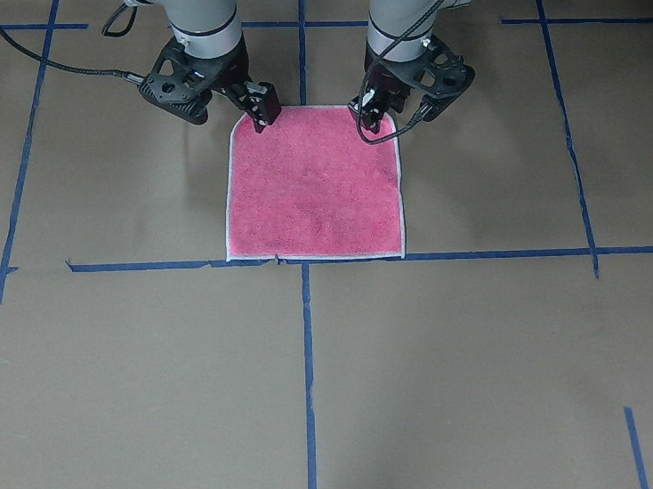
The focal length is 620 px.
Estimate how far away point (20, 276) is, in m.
0.810
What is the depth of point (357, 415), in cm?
75.4
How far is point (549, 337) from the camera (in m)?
0.808
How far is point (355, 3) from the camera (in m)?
1.016
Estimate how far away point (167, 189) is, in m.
0.872
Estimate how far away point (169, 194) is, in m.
0.869
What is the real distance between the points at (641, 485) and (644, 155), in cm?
45.6
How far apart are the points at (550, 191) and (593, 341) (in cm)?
21.5
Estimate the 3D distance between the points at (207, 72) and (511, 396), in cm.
54.1
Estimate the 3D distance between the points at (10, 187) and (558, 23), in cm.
87.4
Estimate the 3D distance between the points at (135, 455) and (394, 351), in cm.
33.4
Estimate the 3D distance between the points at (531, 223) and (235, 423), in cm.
47.8
